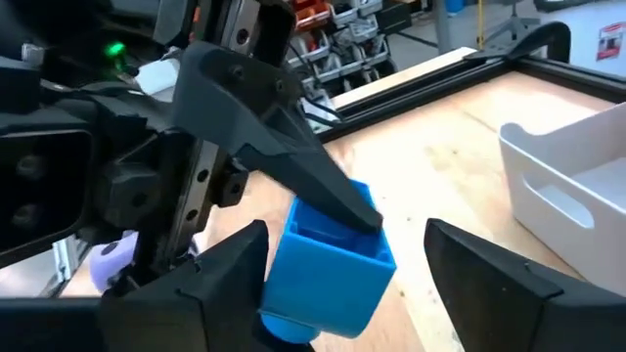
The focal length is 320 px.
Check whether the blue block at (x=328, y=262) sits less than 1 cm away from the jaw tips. no
